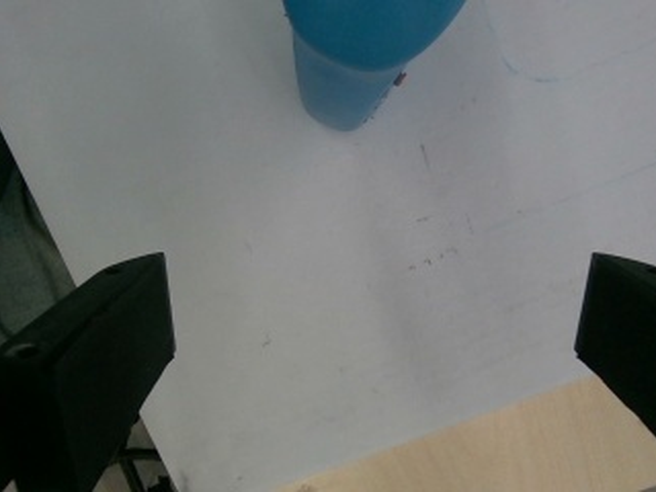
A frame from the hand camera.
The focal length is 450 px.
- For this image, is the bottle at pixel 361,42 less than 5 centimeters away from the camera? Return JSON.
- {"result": false}
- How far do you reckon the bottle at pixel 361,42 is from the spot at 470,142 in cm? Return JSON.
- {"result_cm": 17.7}
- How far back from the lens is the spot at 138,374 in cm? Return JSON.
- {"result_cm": 8.2}
